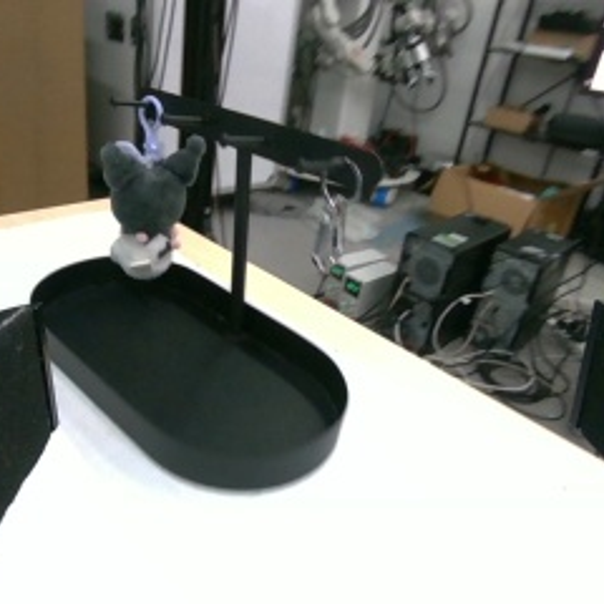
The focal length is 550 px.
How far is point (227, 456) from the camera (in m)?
0.322
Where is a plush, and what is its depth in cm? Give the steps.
Pixel: (149, 182)
Edge pixels: (154, 159), (161, 270)
Size in pixels = √((161 − 154)² + (270 − 159)²) = 111 px
True size ≈ 9.7 cm
Depth = focal length × true size / size in pixels = 550 × 9.7 / 111 = 48.1 cm
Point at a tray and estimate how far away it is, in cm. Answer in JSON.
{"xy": [220, 391], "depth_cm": 41.8}
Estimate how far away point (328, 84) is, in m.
2.988
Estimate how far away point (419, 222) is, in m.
2.754
